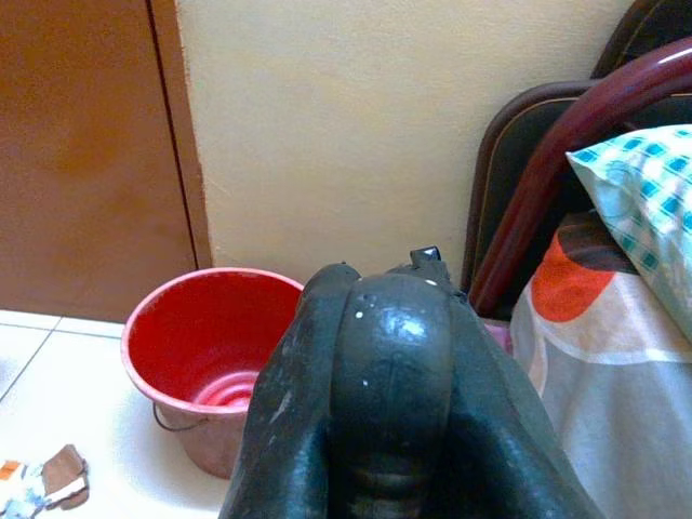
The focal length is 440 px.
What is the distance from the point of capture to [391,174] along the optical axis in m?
0.654

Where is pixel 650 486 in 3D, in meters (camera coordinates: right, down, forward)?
(0.224, 0.174, 0.321)

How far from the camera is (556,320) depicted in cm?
45.9

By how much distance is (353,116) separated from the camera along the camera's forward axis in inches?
23.72

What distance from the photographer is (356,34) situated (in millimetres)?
535

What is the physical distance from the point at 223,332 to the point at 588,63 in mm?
706

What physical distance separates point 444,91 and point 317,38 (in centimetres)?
17.5

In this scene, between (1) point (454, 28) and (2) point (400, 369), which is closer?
(2) point (400, 369)

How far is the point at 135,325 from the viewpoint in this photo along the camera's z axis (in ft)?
2.159

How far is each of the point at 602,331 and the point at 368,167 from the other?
0.381 meters

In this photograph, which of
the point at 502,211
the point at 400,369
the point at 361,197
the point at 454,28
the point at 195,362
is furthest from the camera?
the point at 195,362

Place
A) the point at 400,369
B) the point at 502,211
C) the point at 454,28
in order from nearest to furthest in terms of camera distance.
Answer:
the point at 400,369
the point at 454,28
the point at 502,211

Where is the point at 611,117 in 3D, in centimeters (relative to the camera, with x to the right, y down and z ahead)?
(26.9, -13.6, 44.2)

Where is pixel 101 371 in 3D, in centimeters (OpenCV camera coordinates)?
(-49.8, 24.5, 88.2)

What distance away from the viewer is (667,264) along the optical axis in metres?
0.346

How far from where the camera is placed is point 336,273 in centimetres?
7.7

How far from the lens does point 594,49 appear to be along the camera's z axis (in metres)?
0.516

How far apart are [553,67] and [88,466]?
0.948 meters

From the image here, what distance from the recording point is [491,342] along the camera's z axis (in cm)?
6.9

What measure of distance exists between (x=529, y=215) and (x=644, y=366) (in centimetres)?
22.7

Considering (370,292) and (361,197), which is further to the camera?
(361,197)

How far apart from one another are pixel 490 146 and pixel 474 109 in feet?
0.183

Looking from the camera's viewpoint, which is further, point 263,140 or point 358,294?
point 263,140
